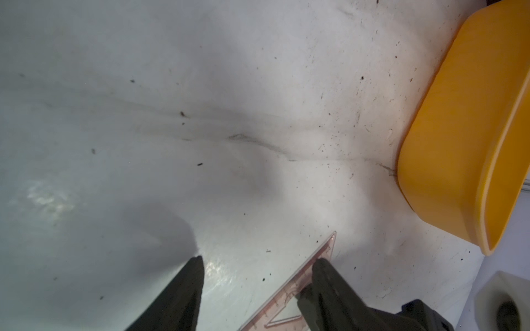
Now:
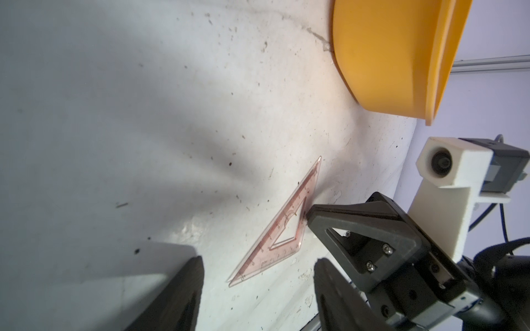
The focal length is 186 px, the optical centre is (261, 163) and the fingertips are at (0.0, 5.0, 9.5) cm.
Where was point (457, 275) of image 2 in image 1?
out of view
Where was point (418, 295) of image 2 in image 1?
out of view
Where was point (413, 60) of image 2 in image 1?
[461, 204]
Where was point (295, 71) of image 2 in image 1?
[364, 186]
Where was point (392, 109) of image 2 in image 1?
[447, 229]
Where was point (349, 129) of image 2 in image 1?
[405, 229]
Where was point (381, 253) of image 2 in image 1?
out of view
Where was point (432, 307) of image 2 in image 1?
out of view
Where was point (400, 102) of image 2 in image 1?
[455, 227]
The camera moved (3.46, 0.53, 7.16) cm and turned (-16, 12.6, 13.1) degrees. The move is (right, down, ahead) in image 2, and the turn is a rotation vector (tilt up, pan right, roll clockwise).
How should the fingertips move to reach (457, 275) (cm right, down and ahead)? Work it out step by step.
In image 1: out of view, so can't triangulate
Depth by eye ≈ 13.6 cm
Right of the camera ≈ 14.5 cm
Down from the camera ≈ 7.7 cm
From the fingertips = (right, down, depth) - fingertips = (14.5, 7.7, 13.6) - (0.0, 5.0, 9.5) = (14.5, 2.7, 4.1) cm
Between the fingers? no
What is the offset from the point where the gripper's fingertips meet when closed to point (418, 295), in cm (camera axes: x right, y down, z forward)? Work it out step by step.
In image 1: out of view, so can't triangulate
Depth by eye ≈ 14.6 cm
Right of the camera ≈ 12.4 cm
Down from the camera ≈ 9.7 cm
From the fingertips = (right, down, depth) - fingertips = (12.4, 9.7, 14.6) - (0.0, 5.0, 9.5) = (12.4, 4.7, 5.1) cm
Between the fingers? no
